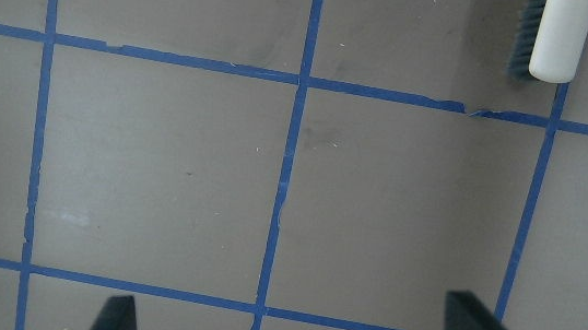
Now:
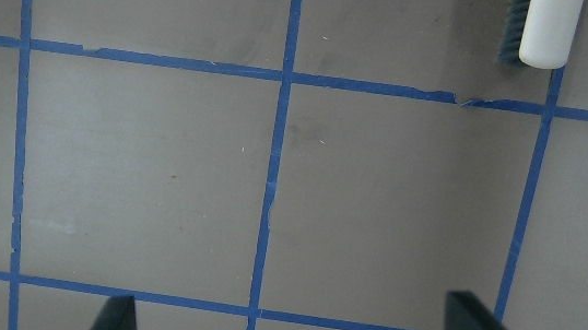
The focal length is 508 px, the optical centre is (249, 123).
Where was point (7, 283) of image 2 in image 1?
[17, 273]
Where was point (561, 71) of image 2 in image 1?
[566, 86]
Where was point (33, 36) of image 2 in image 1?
[57, 31]
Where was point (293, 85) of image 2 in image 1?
[309, 89]
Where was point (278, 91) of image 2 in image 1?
[294, 94]
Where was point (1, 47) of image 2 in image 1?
[25, 40]
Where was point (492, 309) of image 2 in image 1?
[492, 310]
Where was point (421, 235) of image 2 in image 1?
[426, 239]
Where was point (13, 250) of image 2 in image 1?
[26, 240]
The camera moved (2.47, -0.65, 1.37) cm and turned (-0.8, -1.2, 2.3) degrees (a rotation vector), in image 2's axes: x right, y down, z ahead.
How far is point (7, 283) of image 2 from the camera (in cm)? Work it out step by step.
In image 1: (17, 273)
Lens distortion: small
Corrected for the turn = (17, 273) rotated by (0.8, 1.2, -2.3) degrees = (37, 273)
Shift in x = 37 - 7 = 30 px
Pixels from centre = 37 - 249 = -212 px
Depth = (focal length * move right - pixels from centre * move ahead) / shift = (508 * 2.47 - (-212) * 1.37) / 30 = (1254.76 - (-290.44)) / 30 = 1545.2 / 30 = 51.5 cm
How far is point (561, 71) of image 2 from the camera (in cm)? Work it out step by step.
In image 1: (566, 86)
Lens distortion: small
Corrected for the turn = (566, 86) rotated by (0.8, 1.2, -2.3) degrees = (579, 65)
Shift in x = 579 - 561 = 18 px
Pixels from centre = 579 - 249 = 330 px
Depth = (focal length * move right - pixels from centre * move ahead) / shift = (508 * 2.47 - 330 * 1.37) / 18 = (1254.76 - 452.1) / 18 = 802.66 / 18 = 44.6 cm
